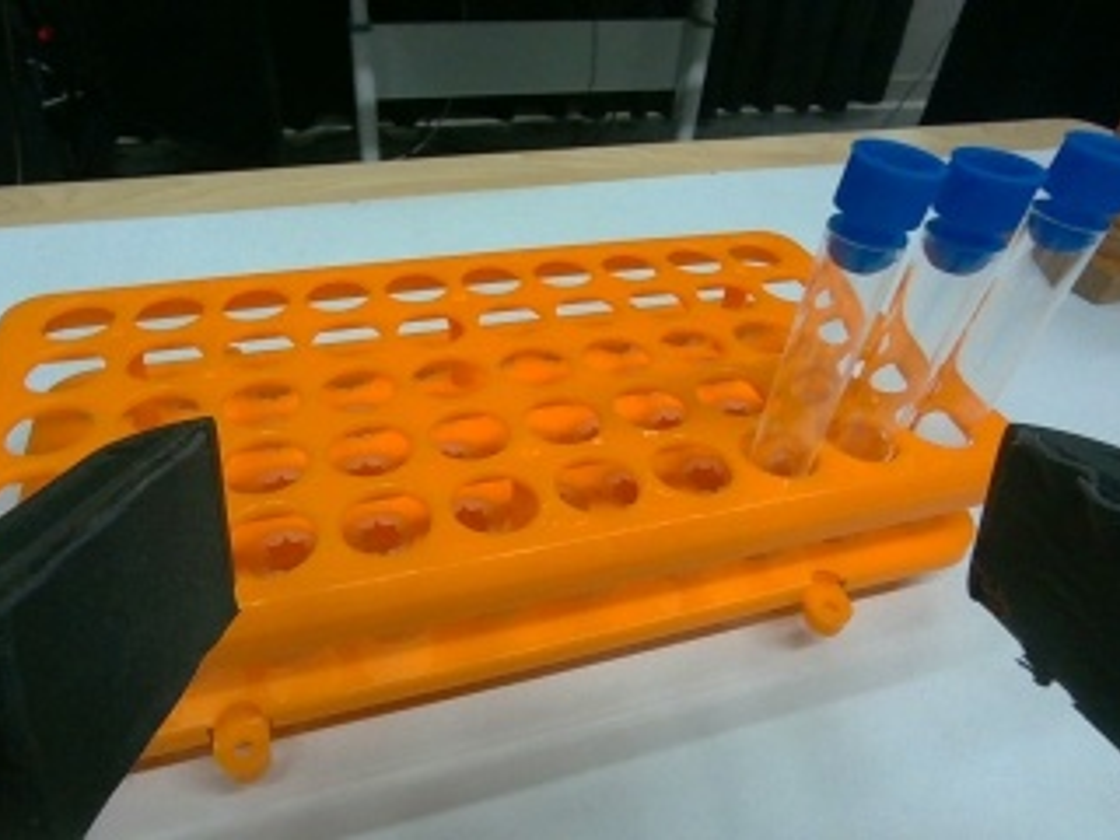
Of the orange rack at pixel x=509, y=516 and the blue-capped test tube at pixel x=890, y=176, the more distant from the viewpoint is the orange rack.
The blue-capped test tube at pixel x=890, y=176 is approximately 14 mm in width.
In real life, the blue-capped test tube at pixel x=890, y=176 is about 71 mm long.
